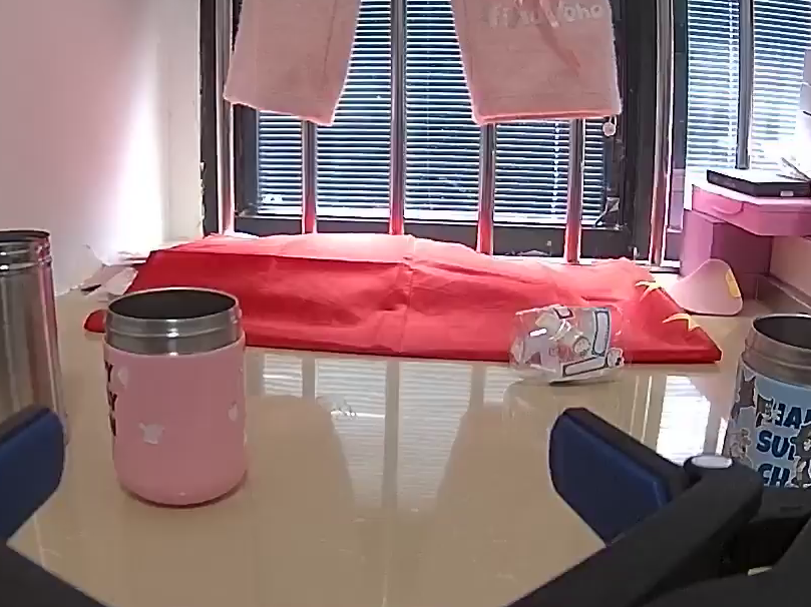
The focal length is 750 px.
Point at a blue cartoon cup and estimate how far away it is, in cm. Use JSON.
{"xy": [799, 412], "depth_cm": 31.3}
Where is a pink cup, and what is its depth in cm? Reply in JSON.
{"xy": [175, 348], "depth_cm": 39.1}
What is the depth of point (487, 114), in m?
0.973
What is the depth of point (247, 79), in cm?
102.7
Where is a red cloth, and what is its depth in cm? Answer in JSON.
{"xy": [354, 293], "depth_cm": 83.0}
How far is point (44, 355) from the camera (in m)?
0.474
